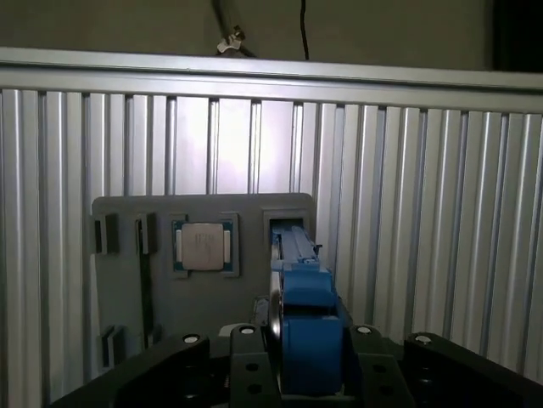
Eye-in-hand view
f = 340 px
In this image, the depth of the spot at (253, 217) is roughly 31 centimetres.
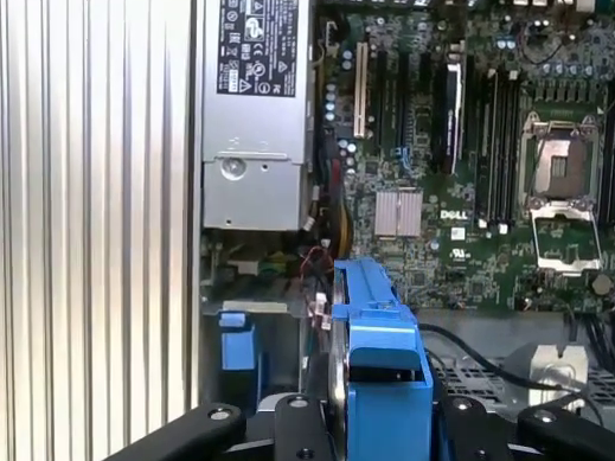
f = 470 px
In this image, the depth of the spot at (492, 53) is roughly 43 centimetres.
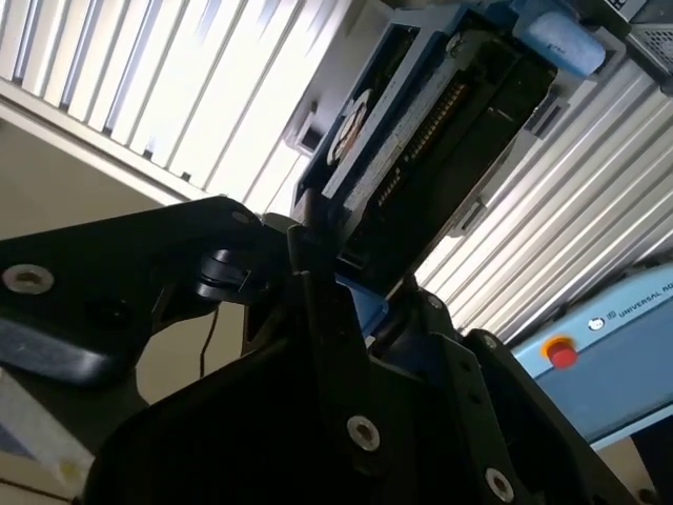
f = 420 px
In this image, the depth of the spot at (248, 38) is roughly 35 centimetres.
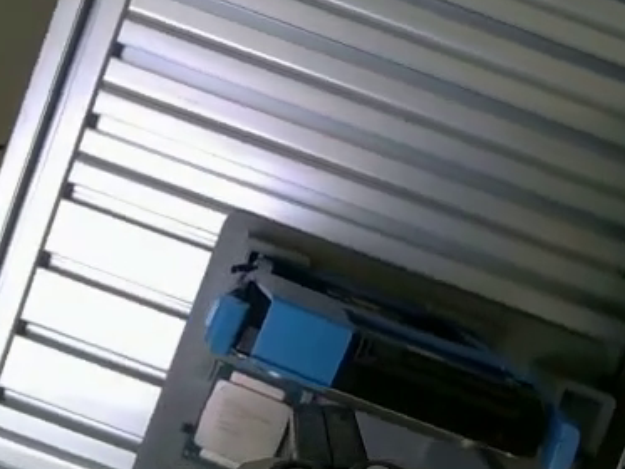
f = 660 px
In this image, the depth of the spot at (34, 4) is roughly 114 centimetres.
